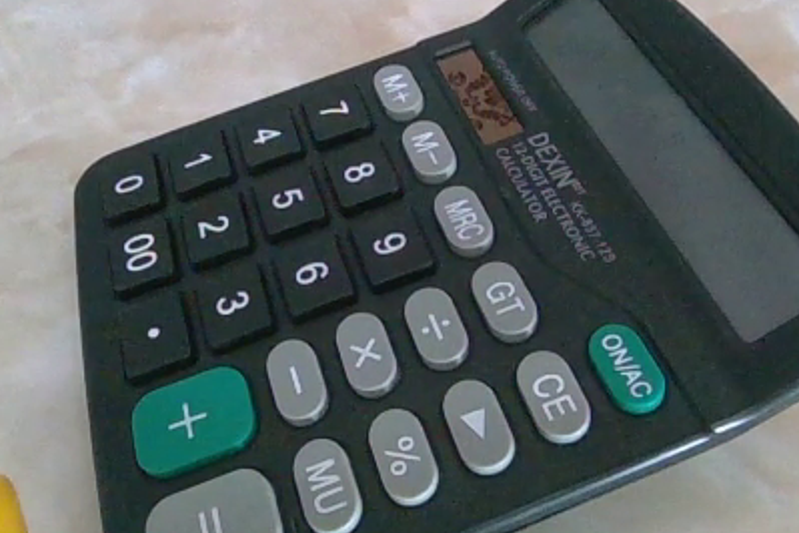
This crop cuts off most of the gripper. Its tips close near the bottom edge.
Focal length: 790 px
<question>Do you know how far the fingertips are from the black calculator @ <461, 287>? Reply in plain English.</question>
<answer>The separation between the fingertips and the black calculator @ <461, 287> measures 0.066 meters.</answer>
